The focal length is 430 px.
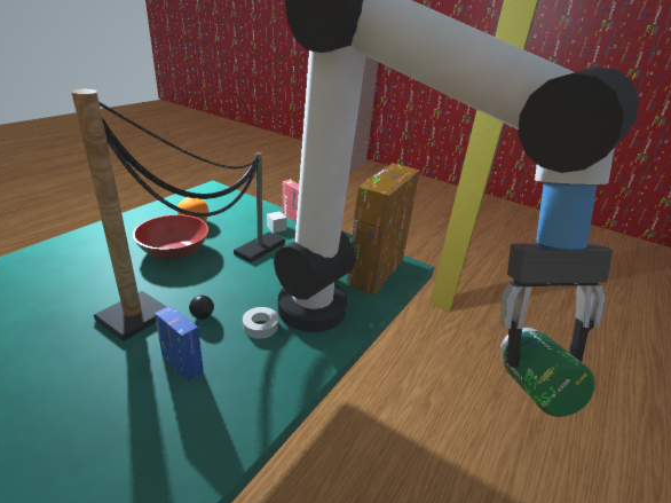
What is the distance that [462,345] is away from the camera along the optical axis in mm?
2059

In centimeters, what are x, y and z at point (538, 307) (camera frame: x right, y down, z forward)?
(113.4, 31.4, 236.9)

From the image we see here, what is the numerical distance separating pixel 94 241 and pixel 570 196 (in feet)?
3.09

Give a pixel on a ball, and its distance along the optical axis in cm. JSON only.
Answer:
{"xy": [202, 307], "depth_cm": 75.1}

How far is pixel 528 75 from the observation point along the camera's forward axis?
17.93 inches

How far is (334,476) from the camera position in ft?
4.78

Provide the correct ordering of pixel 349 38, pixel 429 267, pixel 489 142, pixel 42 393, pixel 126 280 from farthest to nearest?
pixel 489 142 → pixel 429 267 → pixel 126 280 → pixel 42 393 → pixel 349 38

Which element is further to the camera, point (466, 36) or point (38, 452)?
point (38, 452)

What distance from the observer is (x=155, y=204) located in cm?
114.3

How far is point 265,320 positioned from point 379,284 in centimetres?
24.9

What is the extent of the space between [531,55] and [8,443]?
78.1 cm

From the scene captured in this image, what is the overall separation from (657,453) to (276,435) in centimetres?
176.3

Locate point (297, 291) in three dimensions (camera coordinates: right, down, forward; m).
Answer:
(-0.066, 0.069, 0.738)

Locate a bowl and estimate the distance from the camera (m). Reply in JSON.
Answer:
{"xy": [171, 236], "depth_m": 0.991}

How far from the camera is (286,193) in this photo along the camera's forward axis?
3.642ft

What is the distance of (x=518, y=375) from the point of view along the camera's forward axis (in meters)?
0.54

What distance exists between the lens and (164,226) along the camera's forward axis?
99.0cm

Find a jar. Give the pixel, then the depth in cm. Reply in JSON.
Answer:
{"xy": [550, 375], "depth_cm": 49.1}

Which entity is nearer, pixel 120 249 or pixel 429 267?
pixel 120 249

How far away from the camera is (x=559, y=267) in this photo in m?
0.50
